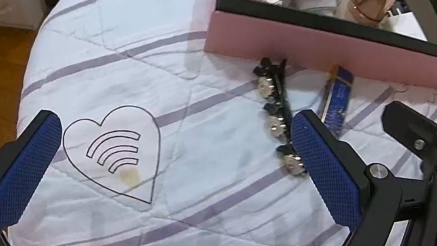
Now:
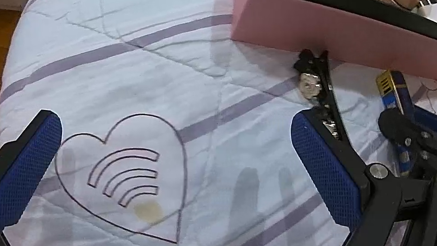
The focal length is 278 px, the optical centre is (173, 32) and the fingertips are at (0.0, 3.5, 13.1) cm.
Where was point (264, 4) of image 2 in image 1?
[226, 22]
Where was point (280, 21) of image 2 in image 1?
[242, 36]
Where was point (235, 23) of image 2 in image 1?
[206, 38]
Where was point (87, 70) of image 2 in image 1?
[89, 73]
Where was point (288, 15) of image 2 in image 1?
[248, 31]
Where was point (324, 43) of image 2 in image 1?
[282, 52]
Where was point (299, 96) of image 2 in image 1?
[257, 95]
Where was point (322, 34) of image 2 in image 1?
[280, 45]
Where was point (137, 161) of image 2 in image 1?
[123, 140]
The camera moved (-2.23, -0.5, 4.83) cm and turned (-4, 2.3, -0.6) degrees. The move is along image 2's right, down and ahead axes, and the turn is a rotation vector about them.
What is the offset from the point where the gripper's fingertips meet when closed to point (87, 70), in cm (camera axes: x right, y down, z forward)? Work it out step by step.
In image 1: (89, 73)
Lens distortion: small
With the camera's turn undone = (89, 73) rotated by (4, -2.3, 0.6) degrees = (77, 53)
Parallax in y = 53 − 70 = -17 px
Pixels from centre = 53 − 32 = 21 px
Depth = (focal length × move down − pixels from centre × move ahead) ÷ parallax = (278 × (-0.5) − 21 × 4.83) ÷ (-17) = (-139 − 101.43) ÷ (-17) = -240.43 ÷ (-17) = 14.1 cm
Right of the camera ≈ -4.5 cm
Down from the camera ≈ 2.0 cm
Offset = (right, down, depth) − fingertips = (-4.5, 2.0, 14.1) − (0.0, 3.5, 13.1) = (-4.5, -1.5, 1.0) cm
Would the fingertips close on that exact spot? maybe
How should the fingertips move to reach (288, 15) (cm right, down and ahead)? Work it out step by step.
In image 1: (248, 31)
Lens distortion: too large to triangulate
Depth by eye ≈ 15.1 cm
Right of the camera ≈ 6.6 cm
Down from the camera ≈ -0.9 cm
Offset = (right, down, depth) − fingertips = (6.6, -0.9, 15.1) − (0.0, 3.5, 13.1) = (6.6, -4.4, 2.0) cm
Would the fingertips close on that exact spot? no
